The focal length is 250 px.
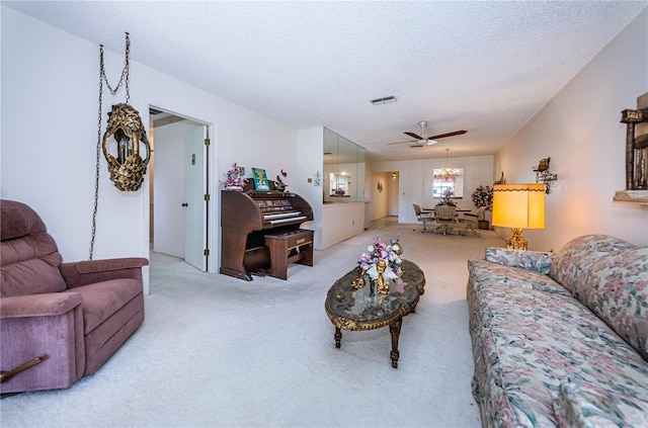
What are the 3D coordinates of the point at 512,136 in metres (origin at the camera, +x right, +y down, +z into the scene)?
(4.44, -1.83, 5.83)

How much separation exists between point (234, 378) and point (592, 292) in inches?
91.5

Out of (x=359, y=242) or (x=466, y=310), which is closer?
(x=466, y=310)

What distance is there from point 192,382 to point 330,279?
2.09 meters

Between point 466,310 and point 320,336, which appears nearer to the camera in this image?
point 320,336

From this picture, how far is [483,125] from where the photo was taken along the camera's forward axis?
5020 millimetres

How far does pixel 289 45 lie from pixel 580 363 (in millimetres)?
2924

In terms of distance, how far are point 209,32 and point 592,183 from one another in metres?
3.90

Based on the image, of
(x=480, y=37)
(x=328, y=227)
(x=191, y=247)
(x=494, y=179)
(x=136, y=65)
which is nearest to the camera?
(x=480, y=37)

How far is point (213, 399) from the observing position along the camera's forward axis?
142 cm

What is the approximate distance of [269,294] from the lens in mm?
2893

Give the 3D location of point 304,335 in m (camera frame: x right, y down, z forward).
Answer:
(-0.16, 1.01, 2.06)

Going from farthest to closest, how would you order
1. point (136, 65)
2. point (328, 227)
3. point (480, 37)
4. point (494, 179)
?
1. point (494, 179)
2. point (328, 227)
3. point (136, 65)
4. point (480, 37)

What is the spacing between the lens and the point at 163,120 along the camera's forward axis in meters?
4.49

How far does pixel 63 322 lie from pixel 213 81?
2.85 metres

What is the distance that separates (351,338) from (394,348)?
426mm

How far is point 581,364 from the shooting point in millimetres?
1058

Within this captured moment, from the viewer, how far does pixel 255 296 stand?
283cm

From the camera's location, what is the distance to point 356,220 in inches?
280

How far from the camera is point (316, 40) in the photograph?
7.39 ft

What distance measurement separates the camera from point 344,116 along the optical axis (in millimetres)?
4453

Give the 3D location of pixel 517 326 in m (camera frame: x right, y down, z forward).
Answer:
(1.06, 0.61, 1.35)

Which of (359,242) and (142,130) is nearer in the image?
(142,130)
